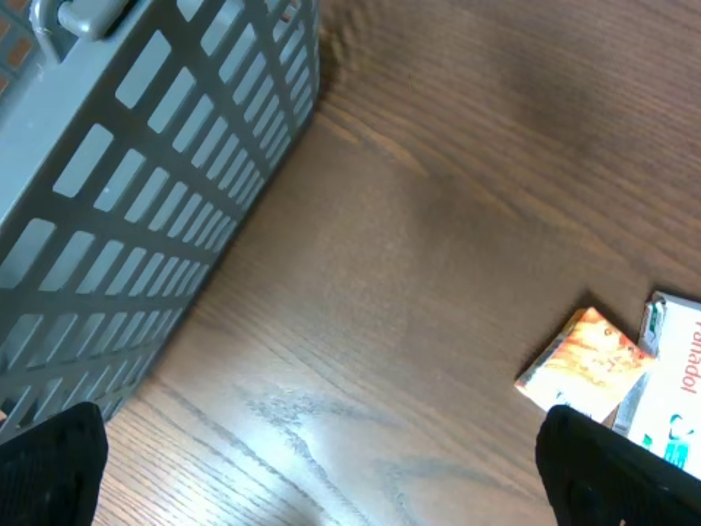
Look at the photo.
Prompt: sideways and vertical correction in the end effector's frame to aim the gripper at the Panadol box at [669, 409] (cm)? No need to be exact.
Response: 25 right / 16 down

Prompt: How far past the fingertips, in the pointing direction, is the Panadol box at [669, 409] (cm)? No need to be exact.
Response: 18

